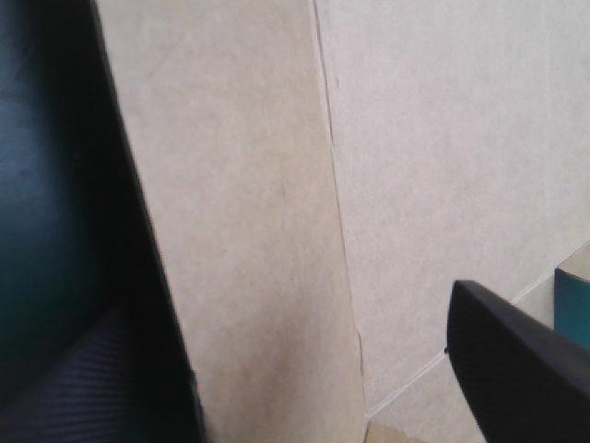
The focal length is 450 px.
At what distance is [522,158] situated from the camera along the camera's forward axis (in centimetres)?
27.5

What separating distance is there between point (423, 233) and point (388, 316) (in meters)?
0.044

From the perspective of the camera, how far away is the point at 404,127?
8.24 inches

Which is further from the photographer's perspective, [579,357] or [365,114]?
[365,114]

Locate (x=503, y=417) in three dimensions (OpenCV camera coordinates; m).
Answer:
(0.043, 0.044, 0.094)

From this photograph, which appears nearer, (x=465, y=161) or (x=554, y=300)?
(x=465, y=161)

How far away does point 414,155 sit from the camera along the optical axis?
21.6 cm

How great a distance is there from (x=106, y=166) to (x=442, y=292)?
7.19 inches

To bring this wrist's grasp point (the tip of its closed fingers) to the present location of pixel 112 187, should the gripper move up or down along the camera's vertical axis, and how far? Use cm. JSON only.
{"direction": "up", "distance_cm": 3.5}

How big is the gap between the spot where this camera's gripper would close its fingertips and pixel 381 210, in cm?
9.8

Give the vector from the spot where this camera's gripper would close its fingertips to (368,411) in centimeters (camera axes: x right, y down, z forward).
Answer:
(3.5, 6.8, 9.6)

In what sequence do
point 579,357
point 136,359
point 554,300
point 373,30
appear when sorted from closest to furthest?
point 579,357
point 136,359
point 373,30
point 554,300

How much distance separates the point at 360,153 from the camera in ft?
0.639

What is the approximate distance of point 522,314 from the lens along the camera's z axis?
98 mm

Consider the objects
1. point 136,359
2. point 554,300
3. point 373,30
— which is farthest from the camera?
point 554,300

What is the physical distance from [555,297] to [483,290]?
10.40 inches

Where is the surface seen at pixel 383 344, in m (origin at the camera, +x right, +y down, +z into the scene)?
(0.044, 0.069, 0.217)

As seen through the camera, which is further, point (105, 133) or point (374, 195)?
point (374, 195)

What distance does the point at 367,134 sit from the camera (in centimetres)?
19.6

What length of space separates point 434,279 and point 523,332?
0.494 ft

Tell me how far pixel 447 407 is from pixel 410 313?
0.072m

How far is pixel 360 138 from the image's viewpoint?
19.4cm

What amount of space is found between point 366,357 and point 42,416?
0.525 ft

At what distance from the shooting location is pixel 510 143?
26.5 cm

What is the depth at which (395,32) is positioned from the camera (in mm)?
198

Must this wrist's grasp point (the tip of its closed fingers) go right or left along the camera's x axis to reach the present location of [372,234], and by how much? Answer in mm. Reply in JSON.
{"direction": "right", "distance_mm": 35}

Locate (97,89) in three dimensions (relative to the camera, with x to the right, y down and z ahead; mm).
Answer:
(-53, -30, 125)
